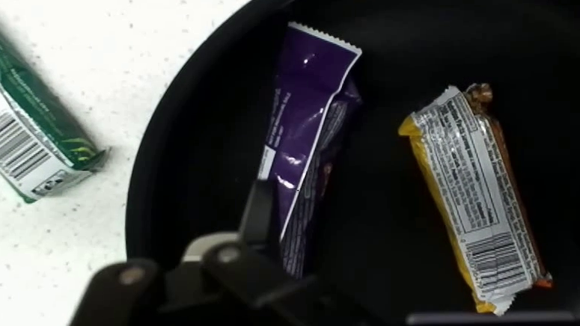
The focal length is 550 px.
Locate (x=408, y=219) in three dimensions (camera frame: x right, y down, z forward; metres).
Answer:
(0.066, 0.031, 0.301)

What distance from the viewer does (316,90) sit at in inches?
9.69

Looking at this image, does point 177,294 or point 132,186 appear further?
point 132,186

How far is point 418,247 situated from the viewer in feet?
1.00

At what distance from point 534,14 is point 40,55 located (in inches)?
9.72

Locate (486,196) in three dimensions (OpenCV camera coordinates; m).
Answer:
(0.096, 0.016, 0.263)

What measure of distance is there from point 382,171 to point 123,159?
0.14 meters

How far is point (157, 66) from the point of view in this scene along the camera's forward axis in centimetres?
28.3

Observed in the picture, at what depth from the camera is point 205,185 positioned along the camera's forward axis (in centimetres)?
29.3

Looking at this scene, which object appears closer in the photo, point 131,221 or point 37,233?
point 131,221

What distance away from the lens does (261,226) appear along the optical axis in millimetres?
131

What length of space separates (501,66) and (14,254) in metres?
0.29

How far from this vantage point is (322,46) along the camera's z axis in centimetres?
24.7

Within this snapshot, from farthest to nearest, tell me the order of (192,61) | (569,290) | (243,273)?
(569,290) → (192,61) → (243,273)

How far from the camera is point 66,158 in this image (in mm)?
280

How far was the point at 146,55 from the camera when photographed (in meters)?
0.28

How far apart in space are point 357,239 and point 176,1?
15.9 centimetres

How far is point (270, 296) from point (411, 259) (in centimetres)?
22.6

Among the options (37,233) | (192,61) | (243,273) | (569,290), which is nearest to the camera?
(243,273)

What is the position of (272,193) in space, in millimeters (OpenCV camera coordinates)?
(-5, 8, 150)

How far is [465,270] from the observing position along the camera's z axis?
28.4cm

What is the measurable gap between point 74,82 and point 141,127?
0.132 ft

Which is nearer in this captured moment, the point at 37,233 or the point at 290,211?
the point at 290,211
